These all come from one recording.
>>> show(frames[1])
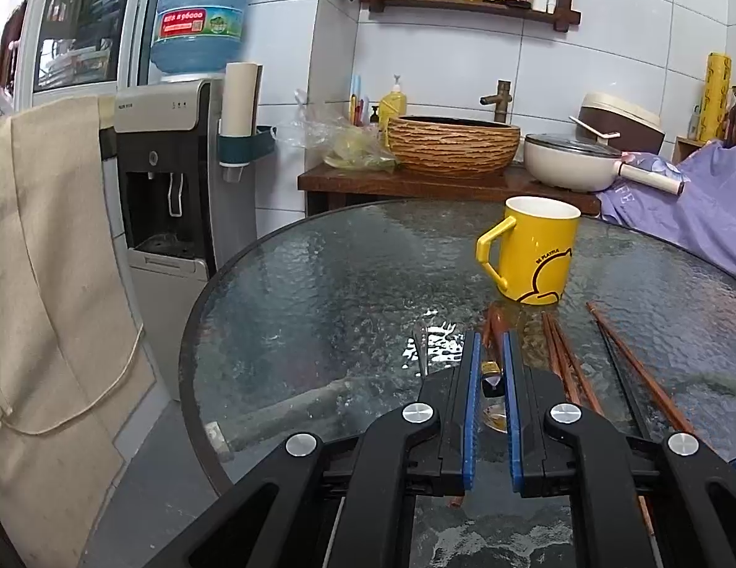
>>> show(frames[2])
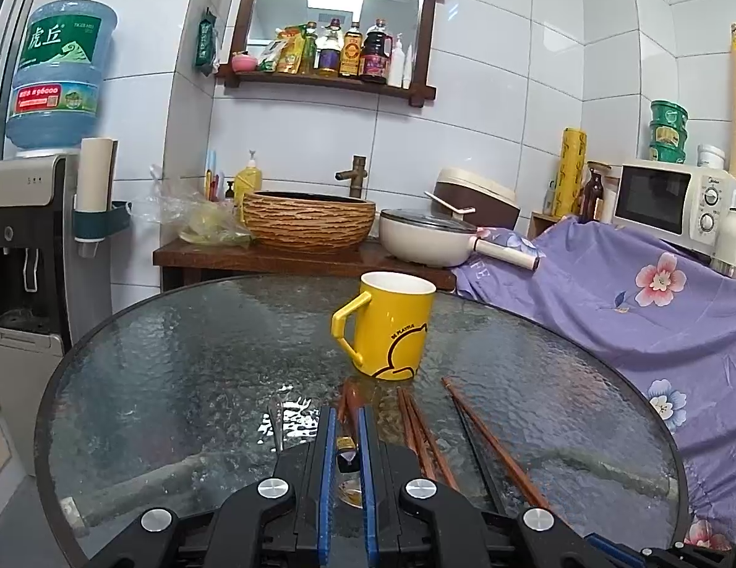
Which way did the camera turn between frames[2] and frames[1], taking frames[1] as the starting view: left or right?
right

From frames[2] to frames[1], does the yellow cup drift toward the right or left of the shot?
right

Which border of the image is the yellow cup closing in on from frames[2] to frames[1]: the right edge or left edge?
right edge

